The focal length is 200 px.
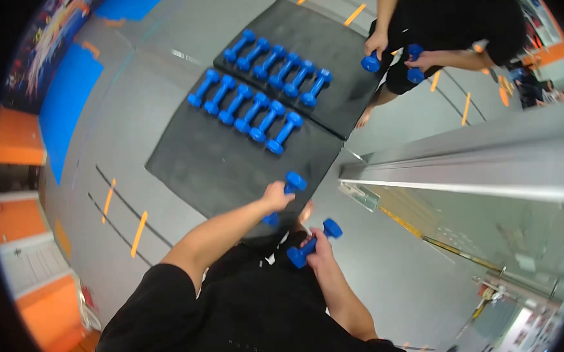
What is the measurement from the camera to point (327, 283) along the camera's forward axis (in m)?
0.443

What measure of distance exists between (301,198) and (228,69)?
2.287 feet

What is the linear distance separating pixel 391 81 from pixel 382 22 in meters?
0.453

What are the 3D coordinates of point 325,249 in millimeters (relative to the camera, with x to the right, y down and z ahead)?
(115, 198, 500)

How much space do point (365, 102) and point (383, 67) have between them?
11.45 inches

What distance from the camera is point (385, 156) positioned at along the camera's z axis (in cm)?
80.1

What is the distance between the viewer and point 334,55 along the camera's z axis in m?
0.827

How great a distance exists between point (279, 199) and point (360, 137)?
1.091 meters

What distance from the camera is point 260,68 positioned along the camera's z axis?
777 mm

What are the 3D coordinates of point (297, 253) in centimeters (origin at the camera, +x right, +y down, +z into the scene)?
(4.3, 22.6, 54.9)

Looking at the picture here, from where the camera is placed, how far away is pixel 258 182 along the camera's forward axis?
0.813 m

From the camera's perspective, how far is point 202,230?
1.189 feet

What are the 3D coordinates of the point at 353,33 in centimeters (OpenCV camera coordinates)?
(37.3, -77.6, 82.1)

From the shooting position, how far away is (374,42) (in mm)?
540

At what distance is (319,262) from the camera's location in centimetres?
48.3

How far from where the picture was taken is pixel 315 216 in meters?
1.754
